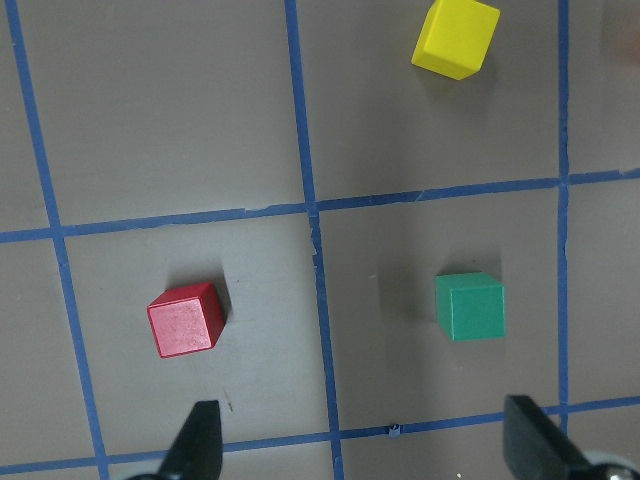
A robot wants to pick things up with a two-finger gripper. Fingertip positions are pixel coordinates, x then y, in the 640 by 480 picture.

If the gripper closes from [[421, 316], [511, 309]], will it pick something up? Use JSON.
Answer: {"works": true}

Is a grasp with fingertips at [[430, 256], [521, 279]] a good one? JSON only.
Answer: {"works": false, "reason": "slips"}

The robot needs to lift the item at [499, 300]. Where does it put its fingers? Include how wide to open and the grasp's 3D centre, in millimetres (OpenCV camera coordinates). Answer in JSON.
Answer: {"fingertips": [[465, 257], [467, 346]], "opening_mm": 88, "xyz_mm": [135, 57, 438]}

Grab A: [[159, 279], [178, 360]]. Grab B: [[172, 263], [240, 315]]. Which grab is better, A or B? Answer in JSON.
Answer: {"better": "A", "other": "slips"}

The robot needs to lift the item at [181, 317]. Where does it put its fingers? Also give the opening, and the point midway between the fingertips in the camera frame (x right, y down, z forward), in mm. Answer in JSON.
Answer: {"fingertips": [[170, 272], [206, 359]], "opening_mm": 89, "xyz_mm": [-124, 69, 428]}

